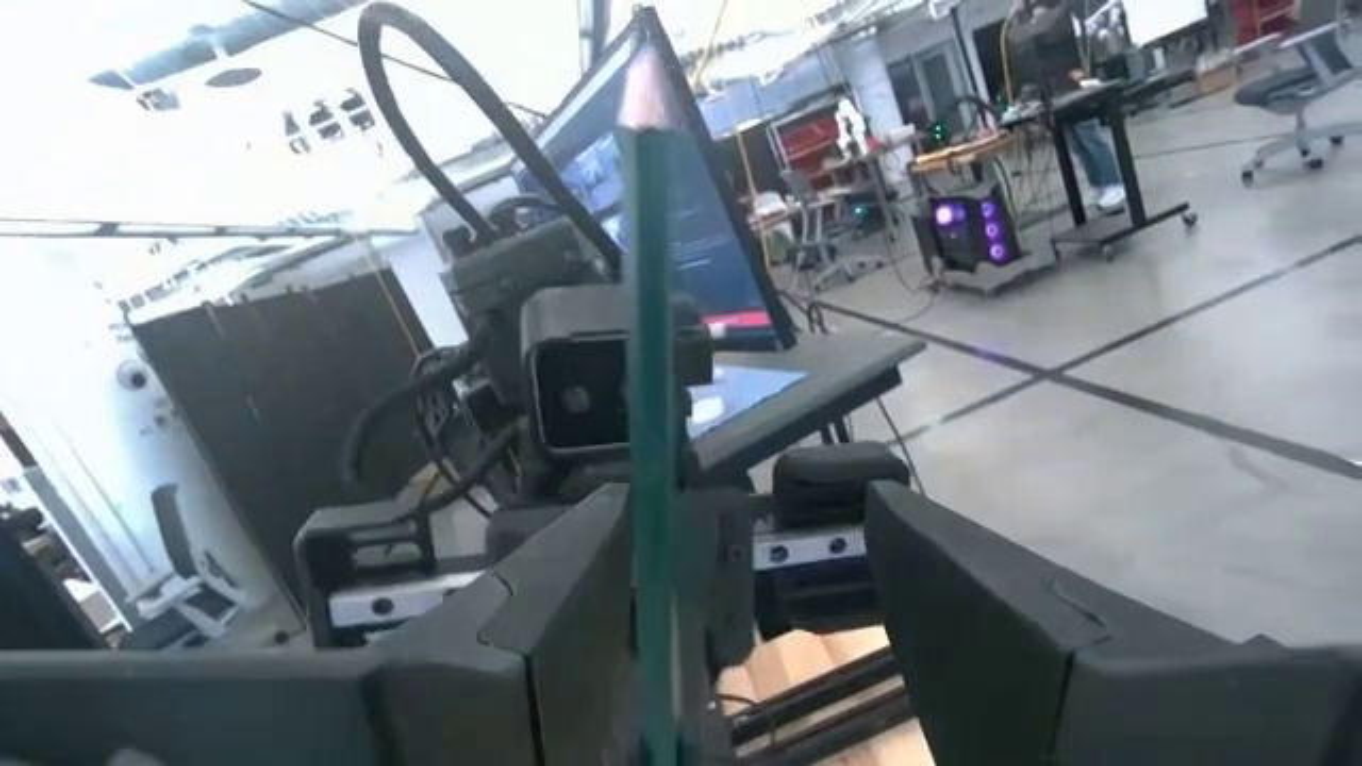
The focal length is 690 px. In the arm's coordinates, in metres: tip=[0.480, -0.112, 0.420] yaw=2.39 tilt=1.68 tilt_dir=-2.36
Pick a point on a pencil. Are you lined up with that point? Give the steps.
Pencil: at (650, 384)
Spot straight below the gripper: (749, 502)
Gap right in the image ≈ -0.008 m
Gap up in the image ≈ 0.003 m
Image right, in the arm's axes = (cos(yaw), sin(yaw)) = (cos(2.39), sin(2.39)) = (-0.731, 0.683)
Image up, in the arm's axes = (-sin(yaw), cos(yaw)) = (-0.683, -0.731)
Move = gap right * image right + gap up * image up = -0.008 * (-0.731, 0.683) + 0.003 * (-0.683, -0.731) = (0.004, -0.008) m
Target = tip + move = (0.480, -0.112) + (0.004, -0.008) = (0.484, -0.120) m
Distance to move = sqrt(0.004^2 + (-0.008)^2) = 0.009 m
Lined up (within 0.02 m)? 0.009 < 0.02, so yes
